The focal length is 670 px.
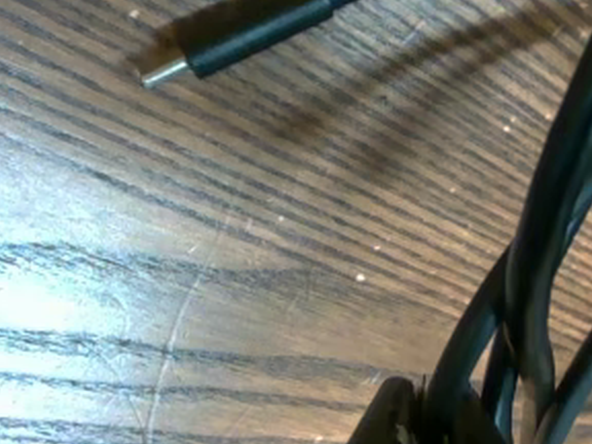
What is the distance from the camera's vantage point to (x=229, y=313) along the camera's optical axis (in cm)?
13.3

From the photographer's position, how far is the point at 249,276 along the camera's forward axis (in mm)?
131

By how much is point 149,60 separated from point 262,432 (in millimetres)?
81

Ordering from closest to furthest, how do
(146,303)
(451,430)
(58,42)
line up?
1. (451,430)
2. (58,42)
3. (146,303)

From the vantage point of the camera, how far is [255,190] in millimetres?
123

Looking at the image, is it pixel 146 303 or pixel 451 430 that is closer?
pixel 451 430

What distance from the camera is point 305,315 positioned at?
13.7 centimetres

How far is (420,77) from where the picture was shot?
118 millimetres

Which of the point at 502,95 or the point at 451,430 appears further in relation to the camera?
the point at 502,95

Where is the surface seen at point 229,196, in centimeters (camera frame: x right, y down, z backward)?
(-1.1, -0.5, -12.2)

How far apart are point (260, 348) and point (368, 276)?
26 millimetres

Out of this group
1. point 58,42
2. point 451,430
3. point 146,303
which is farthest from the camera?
point 146,303

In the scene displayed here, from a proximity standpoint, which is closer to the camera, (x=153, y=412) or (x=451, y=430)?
(x=451, y=430)

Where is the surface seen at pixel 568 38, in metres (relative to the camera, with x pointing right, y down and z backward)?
(0.052, -0.035, -0.119)

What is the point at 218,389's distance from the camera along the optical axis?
0.463 ft

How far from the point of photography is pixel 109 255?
0.406 feet

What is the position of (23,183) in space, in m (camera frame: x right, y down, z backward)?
(-0.042, -0.006, -0.116)

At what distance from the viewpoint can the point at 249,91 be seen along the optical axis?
0.375 feet

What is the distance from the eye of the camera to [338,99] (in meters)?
0.118

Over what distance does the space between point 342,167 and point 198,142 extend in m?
0.025

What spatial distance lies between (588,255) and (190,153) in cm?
9.0

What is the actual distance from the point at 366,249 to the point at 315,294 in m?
0.013

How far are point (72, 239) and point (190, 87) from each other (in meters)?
0.032
